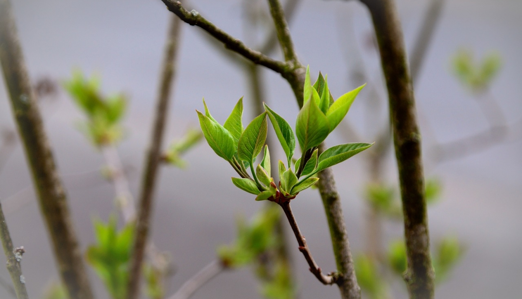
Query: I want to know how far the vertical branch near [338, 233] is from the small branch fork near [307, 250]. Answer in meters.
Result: 0.038
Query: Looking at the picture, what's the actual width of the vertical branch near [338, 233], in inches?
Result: 0.3
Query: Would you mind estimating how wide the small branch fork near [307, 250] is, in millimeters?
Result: 3
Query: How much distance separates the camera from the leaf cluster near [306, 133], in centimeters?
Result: 20.4
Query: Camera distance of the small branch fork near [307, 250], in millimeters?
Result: 226
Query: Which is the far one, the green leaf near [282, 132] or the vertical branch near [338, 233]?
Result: vertical branch
